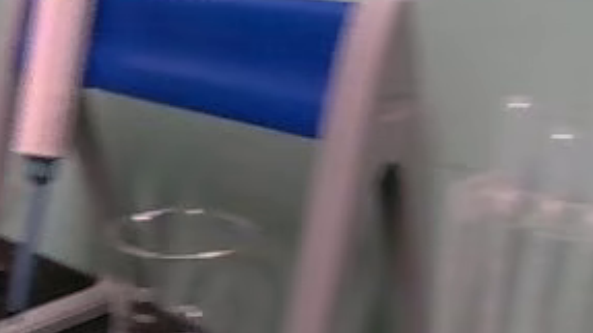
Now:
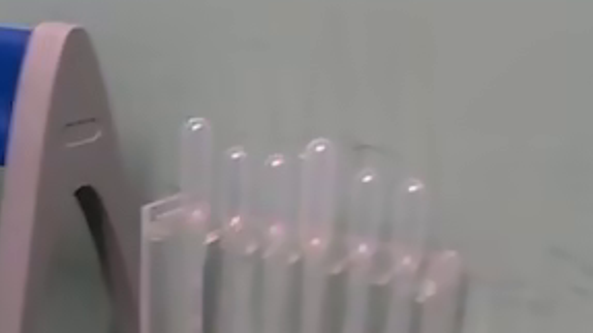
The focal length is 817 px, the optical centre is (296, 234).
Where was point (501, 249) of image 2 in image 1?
out of view
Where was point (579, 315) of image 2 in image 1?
out of view
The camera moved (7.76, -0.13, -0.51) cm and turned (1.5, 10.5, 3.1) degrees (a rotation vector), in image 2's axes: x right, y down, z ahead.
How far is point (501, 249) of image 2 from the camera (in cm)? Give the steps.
Same point in image 1: out of view, so can't triangulate
Depth by eye ≈ 39.5 cm
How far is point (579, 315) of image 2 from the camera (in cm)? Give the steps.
Same point in image 1: out of view, so can't triangulate
Depth by eye ≈ 38.5 cm
